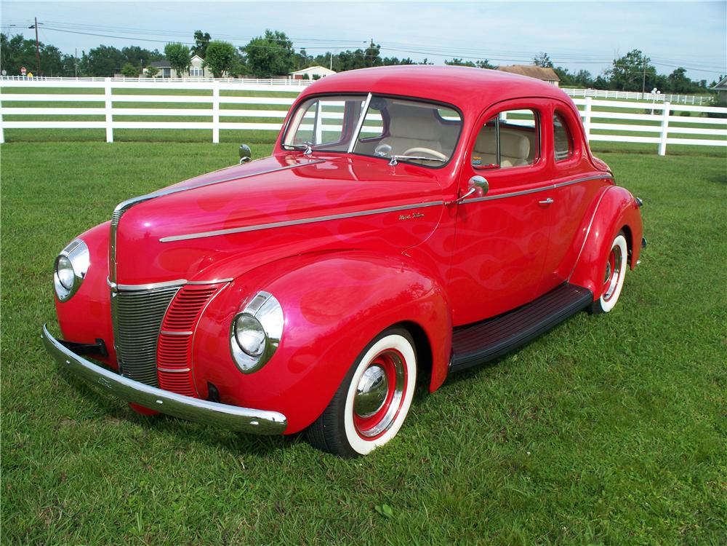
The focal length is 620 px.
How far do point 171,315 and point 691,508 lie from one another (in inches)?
102

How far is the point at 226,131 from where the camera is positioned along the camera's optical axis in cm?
1936

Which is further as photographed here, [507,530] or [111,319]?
[111,319]

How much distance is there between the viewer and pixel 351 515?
2775mm

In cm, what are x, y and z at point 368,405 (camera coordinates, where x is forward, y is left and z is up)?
(319, -3, -68)

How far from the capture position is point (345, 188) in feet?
11.2

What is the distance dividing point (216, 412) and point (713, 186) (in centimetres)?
1223

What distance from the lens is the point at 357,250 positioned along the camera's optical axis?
3354 mm

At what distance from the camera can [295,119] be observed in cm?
460

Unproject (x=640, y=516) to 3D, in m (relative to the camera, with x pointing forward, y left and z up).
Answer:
(2.82, -1.25, -1.10)

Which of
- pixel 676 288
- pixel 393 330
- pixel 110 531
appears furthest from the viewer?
pixel 676 288

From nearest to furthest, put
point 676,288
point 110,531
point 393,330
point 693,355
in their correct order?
1. point 110,531
2. point 393,330
3. point 693,355
4. point 676,288

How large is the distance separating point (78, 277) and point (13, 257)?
128 inches

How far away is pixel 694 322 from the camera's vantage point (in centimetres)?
512

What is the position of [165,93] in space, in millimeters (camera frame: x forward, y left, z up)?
(36406, 11568, 10464)

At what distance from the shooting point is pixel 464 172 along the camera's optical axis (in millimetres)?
3764

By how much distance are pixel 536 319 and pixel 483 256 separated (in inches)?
27.6

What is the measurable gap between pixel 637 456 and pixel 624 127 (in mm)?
15601

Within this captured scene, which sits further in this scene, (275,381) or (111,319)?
(111,319)

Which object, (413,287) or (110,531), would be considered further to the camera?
(413,287)

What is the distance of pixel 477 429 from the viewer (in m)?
3.48

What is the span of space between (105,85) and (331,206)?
527 inches

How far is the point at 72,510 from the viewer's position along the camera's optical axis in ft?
9.02
